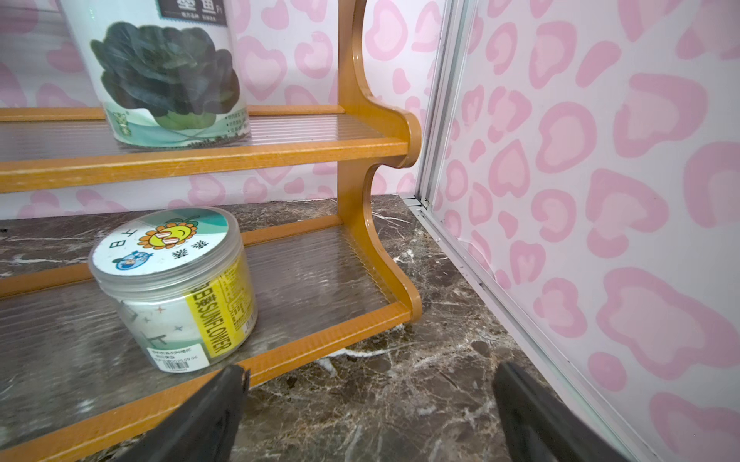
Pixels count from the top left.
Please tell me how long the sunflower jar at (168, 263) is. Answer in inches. 4.5in
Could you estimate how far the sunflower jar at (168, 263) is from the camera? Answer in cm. 15.6cm
